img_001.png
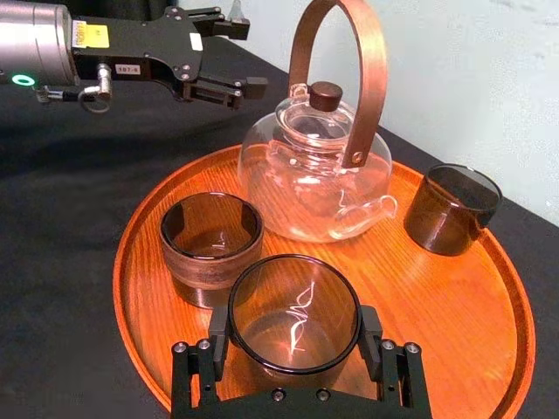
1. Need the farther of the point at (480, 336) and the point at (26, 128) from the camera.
point at (26, 128)
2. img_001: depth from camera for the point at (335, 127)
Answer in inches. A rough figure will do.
11
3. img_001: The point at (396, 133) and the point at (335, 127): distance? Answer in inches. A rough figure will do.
10
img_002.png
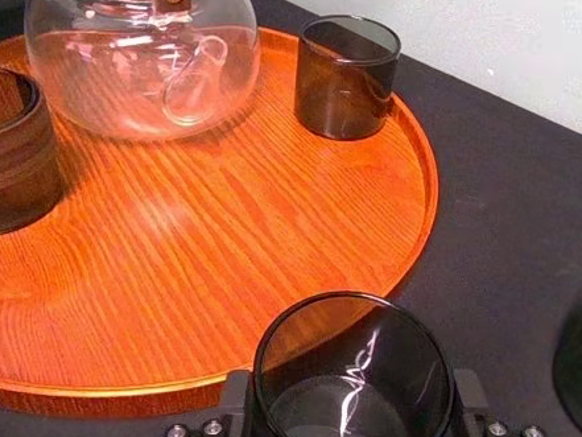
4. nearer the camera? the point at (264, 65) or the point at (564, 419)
point at (564, 419)
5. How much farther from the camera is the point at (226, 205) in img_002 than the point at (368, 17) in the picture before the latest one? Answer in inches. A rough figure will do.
3
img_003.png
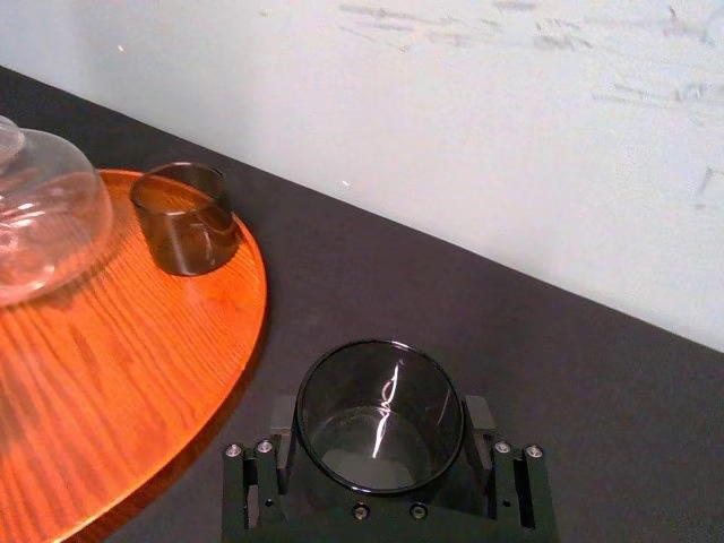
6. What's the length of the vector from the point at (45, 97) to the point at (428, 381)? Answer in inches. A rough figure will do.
25
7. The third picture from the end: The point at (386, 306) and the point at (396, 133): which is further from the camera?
point at (396, 133)
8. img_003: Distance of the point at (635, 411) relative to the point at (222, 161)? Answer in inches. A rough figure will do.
17
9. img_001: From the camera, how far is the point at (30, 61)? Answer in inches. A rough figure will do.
10
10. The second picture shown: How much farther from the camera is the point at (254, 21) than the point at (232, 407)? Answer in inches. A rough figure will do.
7
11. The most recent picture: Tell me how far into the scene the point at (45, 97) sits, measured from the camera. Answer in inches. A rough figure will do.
22
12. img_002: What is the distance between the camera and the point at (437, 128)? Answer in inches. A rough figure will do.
15
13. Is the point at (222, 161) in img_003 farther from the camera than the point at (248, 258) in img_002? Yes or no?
yes
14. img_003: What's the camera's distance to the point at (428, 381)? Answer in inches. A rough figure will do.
8
